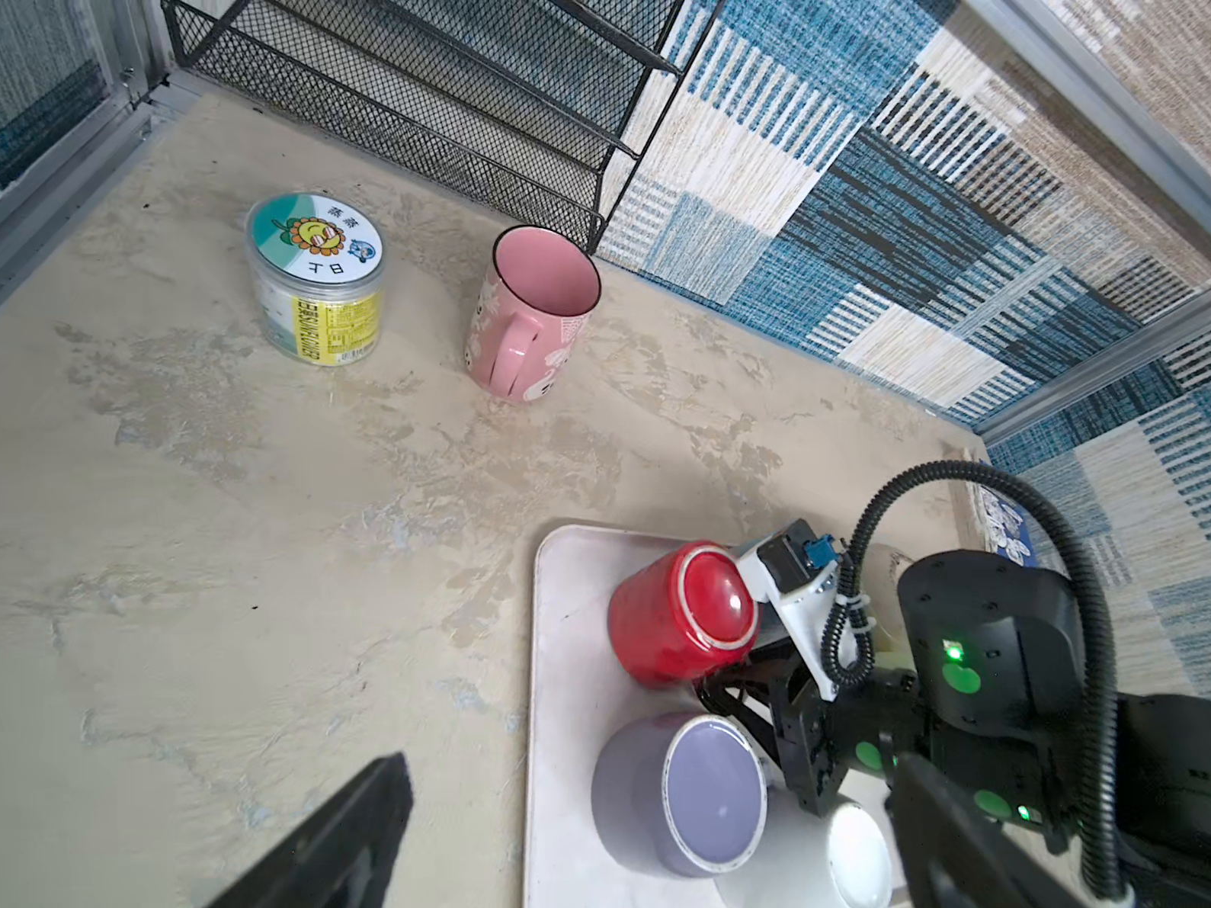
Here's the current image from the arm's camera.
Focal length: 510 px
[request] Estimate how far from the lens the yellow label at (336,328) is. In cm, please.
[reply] 37.0 cm
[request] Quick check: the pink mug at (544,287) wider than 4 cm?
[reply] yes
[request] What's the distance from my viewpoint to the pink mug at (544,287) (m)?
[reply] 0.448 m
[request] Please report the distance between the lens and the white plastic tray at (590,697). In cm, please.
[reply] 37.5 cm
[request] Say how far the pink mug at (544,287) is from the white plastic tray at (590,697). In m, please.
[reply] 0.313 m
